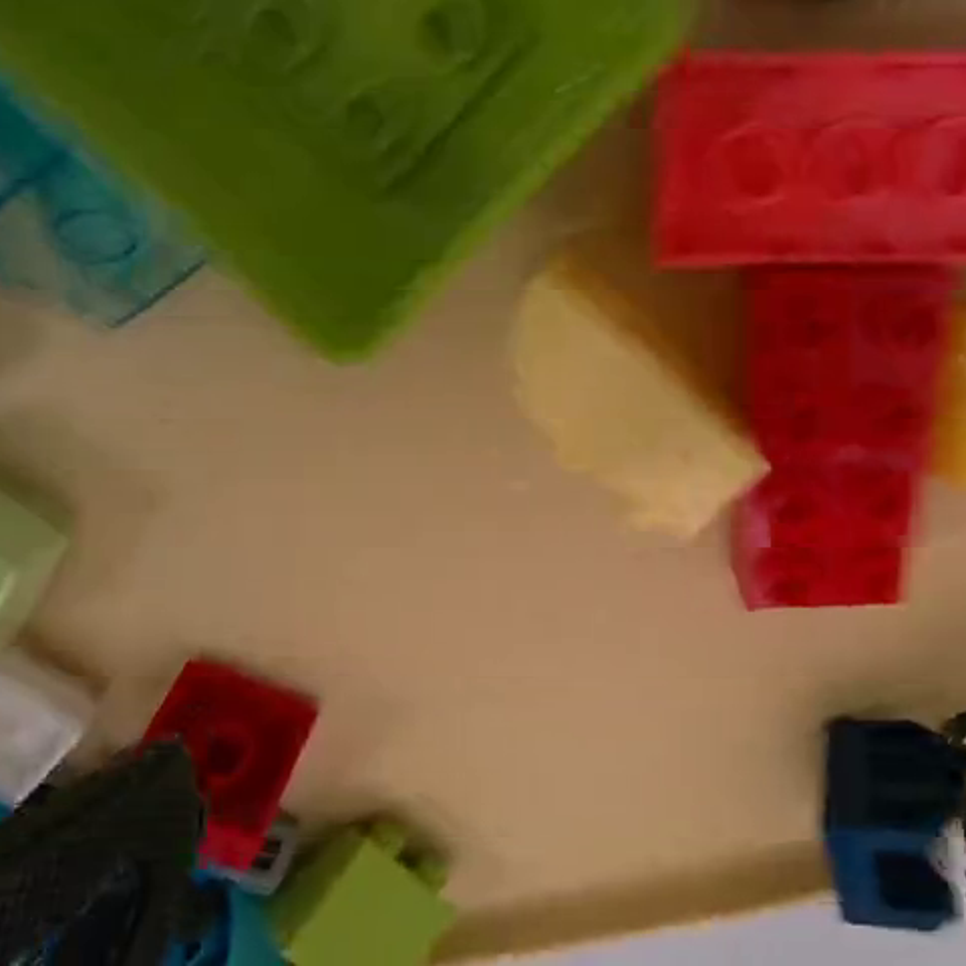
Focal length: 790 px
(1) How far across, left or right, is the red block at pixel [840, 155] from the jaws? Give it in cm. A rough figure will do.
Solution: It comes to 4 cm right.
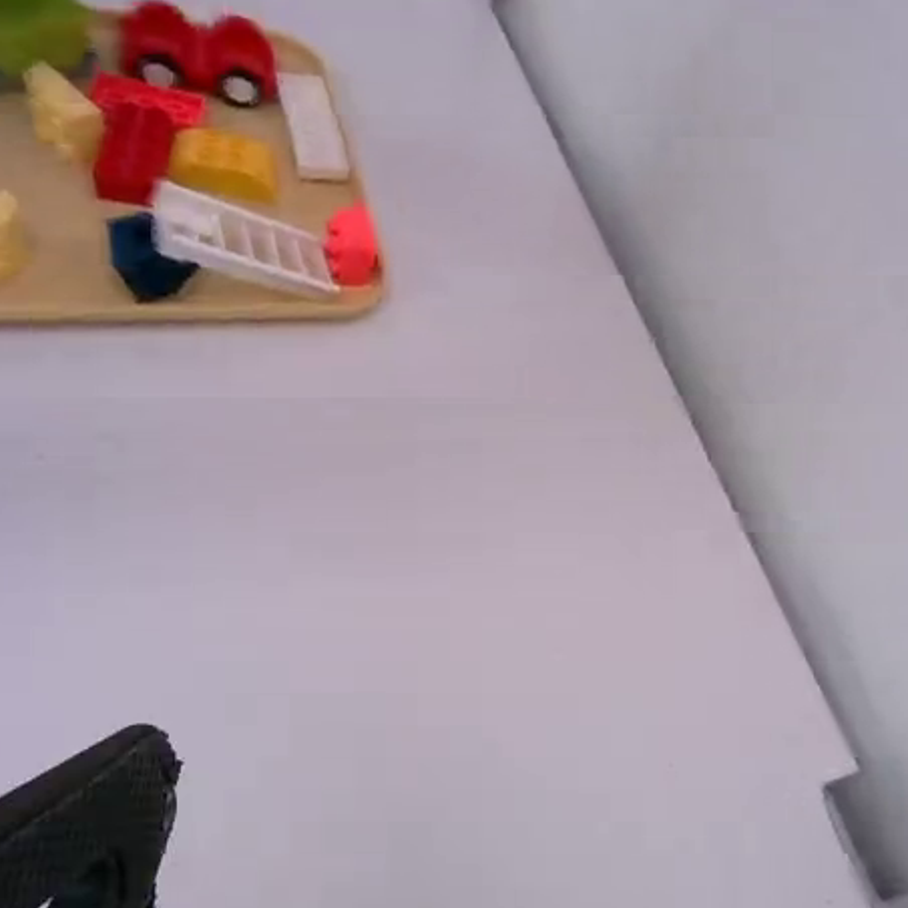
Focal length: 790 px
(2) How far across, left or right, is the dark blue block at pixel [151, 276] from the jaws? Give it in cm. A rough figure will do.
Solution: It comes to 21 cm left.
